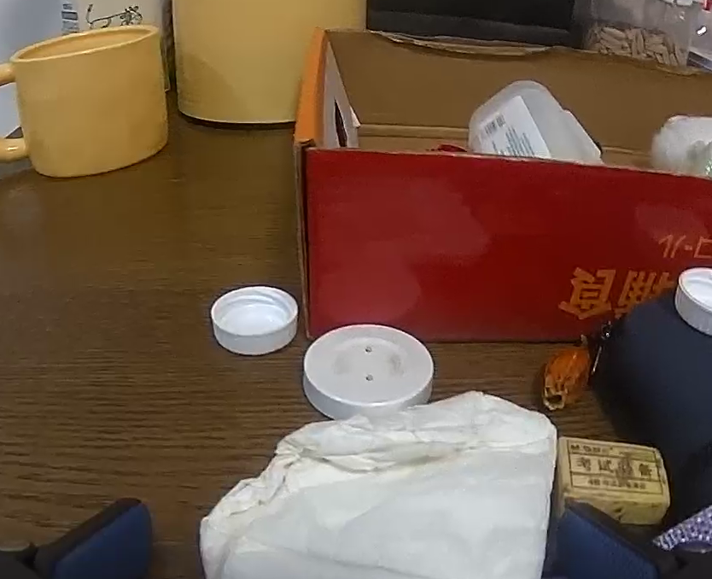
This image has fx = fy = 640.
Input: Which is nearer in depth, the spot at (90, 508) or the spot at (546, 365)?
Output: spot at (90, 508)
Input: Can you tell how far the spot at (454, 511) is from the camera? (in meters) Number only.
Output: 0.137
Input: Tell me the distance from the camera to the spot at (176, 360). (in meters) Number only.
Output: 0.209
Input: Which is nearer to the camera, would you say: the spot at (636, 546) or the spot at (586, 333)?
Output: spot at (636, 546)
